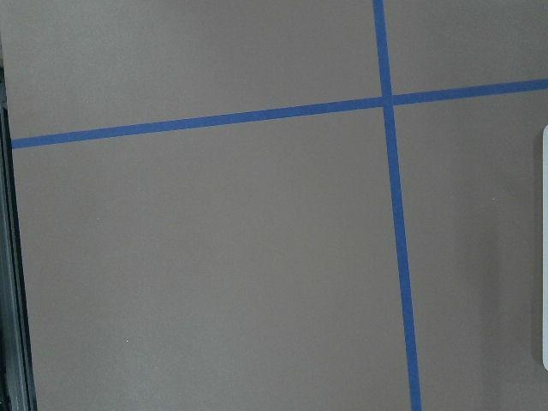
Is the surface at (262, 184) less than 90cm away from where the picture was taken? Answer in JSON.
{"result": true}
Would you say the surface at (313, 327) lies more than 30cm from where the camera is? Answer in JSON.
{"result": true}
Compute the depth of the surface at (86, 216) in camera coordinates. (Unit: cm) Answer in JSON.
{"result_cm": 42}
Estimate the distance from the camera to the surface at (521, 242). (Unit: cm) Answer in JSON.
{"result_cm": 38}
Please determine how far apart the surface at (521, 242) and the surface at (262, 184) are. (Unit: cm) Answer in JSON.
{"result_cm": 26}
